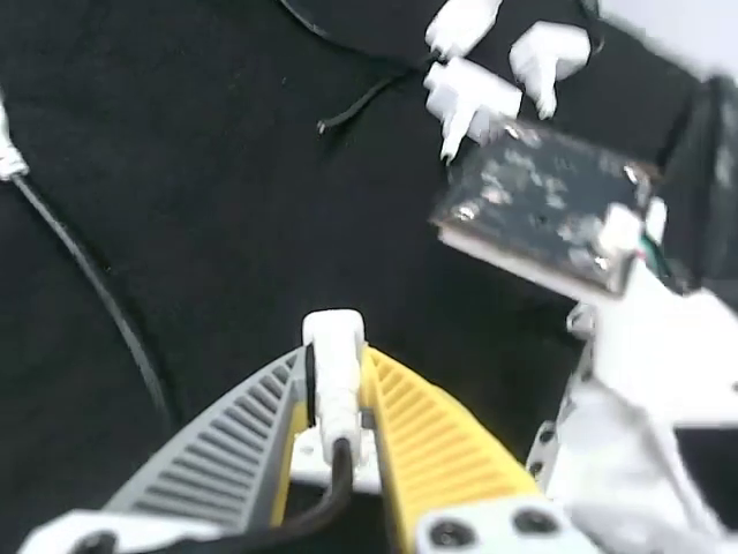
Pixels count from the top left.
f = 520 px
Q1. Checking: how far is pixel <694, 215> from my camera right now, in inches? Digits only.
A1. 15.8

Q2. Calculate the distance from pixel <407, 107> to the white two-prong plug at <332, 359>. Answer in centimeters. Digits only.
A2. 22.5

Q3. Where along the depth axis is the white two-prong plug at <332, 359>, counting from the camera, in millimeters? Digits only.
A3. 126

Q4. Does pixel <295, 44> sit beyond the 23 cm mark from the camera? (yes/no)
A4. yes

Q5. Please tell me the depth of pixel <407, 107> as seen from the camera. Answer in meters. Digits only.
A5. 0.314

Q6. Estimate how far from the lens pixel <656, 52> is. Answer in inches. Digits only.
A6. 18.4

